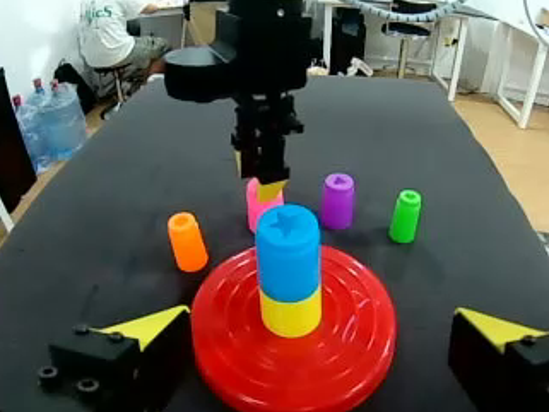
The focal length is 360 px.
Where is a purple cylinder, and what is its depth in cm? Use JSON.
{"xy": [336, 207], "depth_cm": 37.8}
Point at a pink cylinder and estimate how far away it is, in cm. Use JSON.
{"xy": [253, 199], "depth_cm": 35.9}
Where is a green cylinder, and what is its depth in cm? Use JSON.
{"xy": [409, 204], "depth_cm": 35.1}
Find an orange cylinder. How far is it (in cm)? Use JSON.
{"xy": [188, 247], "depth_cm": 31.7}
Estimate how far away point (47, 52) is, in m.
1.813
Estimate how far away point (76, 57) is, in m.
2.130
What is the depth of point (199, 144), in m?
0.536
